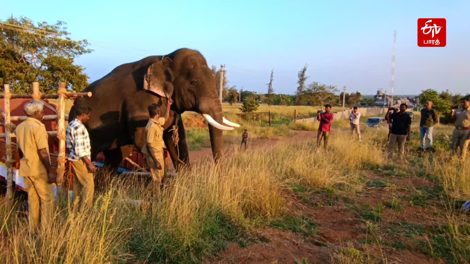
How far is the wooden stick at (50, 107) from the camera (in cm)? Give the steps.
Edge pixels: (41, 100), (57, 111)
Actual size ~ 38.7 cm
Apparent size = sqrt((57 - 41)**2 + (111 - 100)**2) = 19 px
Focal length ~ 330 px
Distance = focal length * actual size / apparent size = 330 * 38.7 / 19 = 672.2 cm
